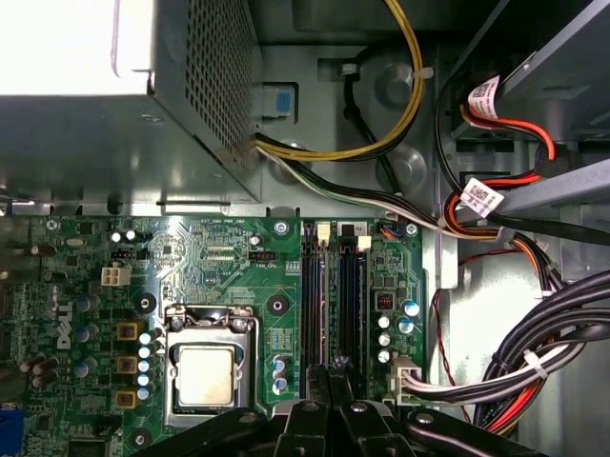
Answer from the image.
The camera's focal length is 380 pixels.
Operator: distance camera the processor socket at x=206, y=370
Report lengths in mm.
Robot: 204 mm
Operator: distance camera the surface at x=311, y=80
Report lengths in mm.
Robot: 230 mm
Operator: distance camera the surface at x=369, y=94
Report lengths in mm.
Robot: 228 mm
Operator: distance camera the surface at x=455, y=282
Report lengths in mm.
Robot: 215 mm
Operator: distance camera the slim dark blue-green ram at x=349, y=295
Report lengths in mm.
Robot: 204 mm
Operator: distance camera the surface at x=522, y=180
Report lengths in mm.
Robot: 153 mm
